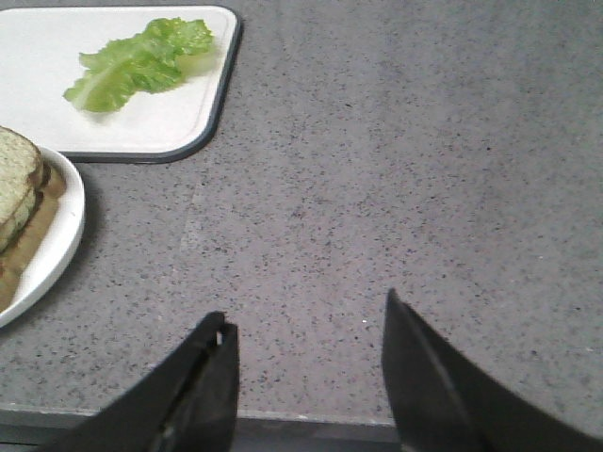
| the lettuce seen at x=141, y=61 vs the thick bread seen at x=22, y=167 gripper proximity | thick bread |
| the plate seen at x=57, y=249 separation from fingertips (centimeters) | 28 |
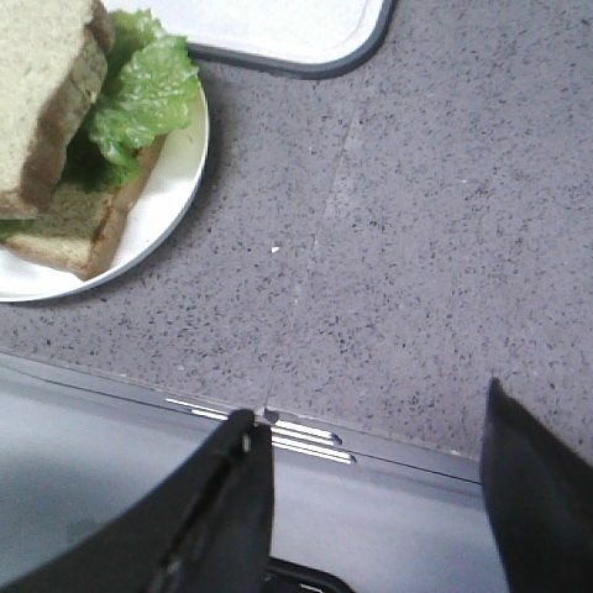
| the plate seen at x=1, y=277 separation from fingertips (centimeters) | 29 |
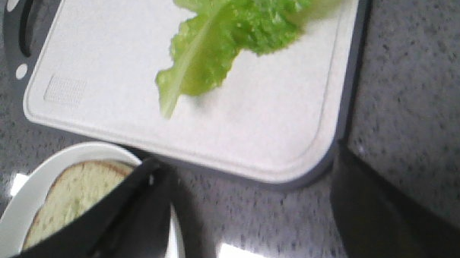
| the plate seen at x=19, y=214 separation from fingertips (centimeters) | 27 |
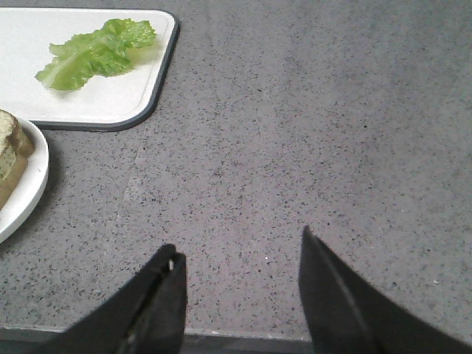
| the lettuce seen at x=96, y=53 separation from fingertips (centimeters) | 41 |
